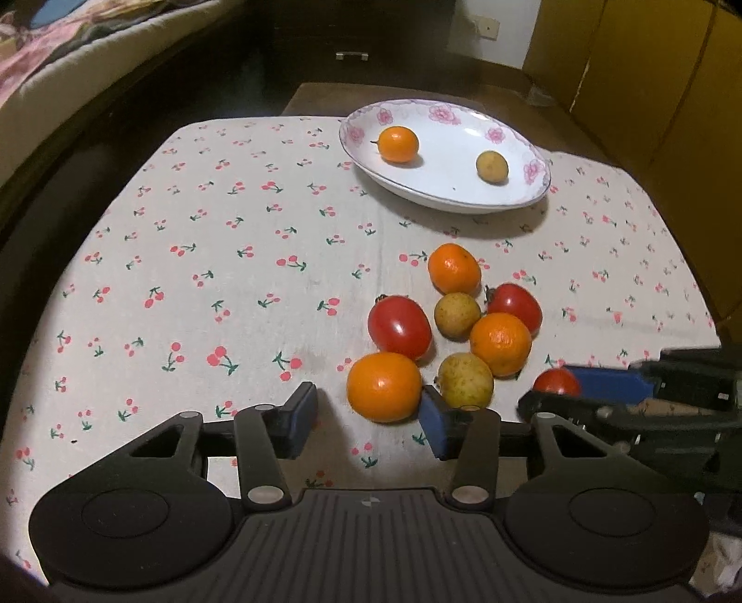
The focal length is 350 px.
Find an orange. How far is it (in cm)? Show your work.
Location: (385, 381)
Endpoints: (346, 387), (421, 387)
Apparent size = 421 - 346 = 75 px
Real size ~ 3.4 cm
Distance = focal length * real size / apparent size = 350 * 3.4 / 75 = 15.9 cm
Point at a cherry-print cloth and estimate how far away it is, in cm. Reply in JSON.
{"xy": [230, 279], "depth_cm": 20.5}
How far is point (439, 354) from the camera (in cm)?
19.1
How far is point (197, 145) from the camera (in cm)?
29.8
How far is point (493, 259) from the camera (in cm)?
23.6
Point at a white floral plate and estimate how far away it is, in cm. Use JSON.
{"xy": [441, 178], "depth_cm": 27.6}
